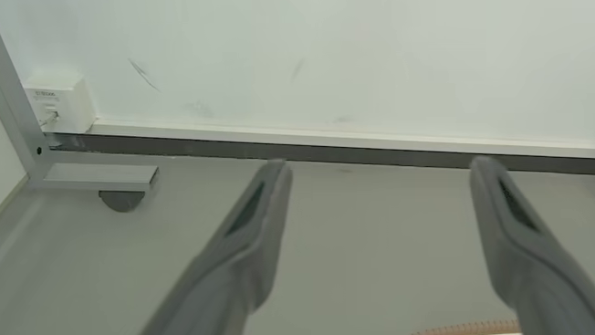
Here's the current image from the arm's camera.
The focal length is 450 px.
Out of the spot at pixel (106,94) and the spot at pixel (58,290), the one further from the camera is the spot at pixel (106,94).
Out of the spot at pixel (378,17) and the spot at pixel (108,193), the one further from the camera is the spot at pixel (108,193).
In this image, the depth of the spot at pixel (359,256) is roughly 70.4 centimetres.
Seen from the camera, the spot at pixel (471,263) lies at a depth of 67.8 centimetres.
The camera is separated from the spot at pixel (571,88) by 71.4 centimetres.
The segment joining the spot at pixel (359,256) and the spot at pixel (58,290) has a length of 43.3 centimetres.
Between the spot at pixel (108,193) and the spot at pixel (106,94), the distance is 18.5 centimetres.
